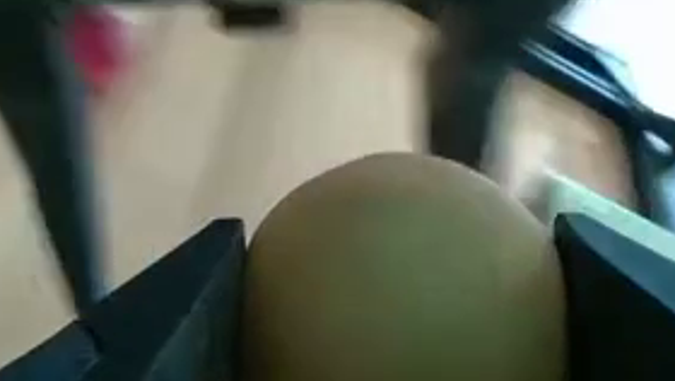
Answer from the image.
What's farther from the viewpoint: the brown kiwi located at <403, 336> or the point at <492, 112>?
The point at <492, 112>, I'd say.

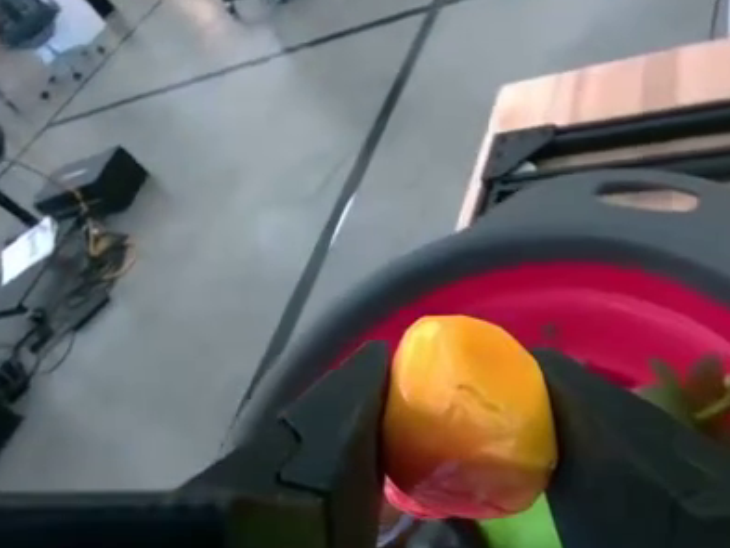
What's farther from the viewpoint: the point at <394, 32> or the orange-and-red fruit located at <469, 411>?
The point at <394, 32>, I'd say.

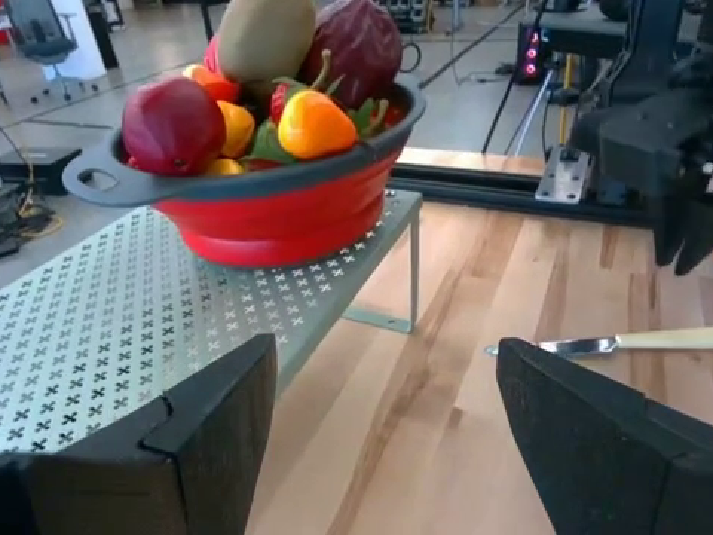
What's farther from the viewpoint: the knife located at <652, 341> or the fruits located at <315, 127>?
The knife, I'd say.

